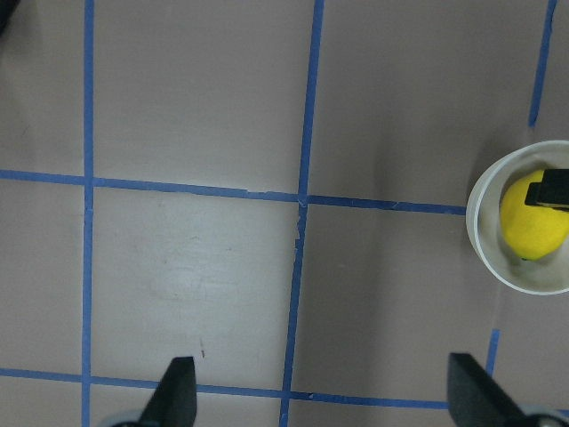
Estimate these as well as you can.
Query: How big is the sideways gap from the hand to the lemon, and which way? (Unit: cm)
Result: 23 centimeters right.
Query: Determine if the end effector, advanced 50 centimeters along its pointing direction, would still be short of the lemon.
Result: No.
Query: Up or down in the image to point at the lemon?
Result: Up.
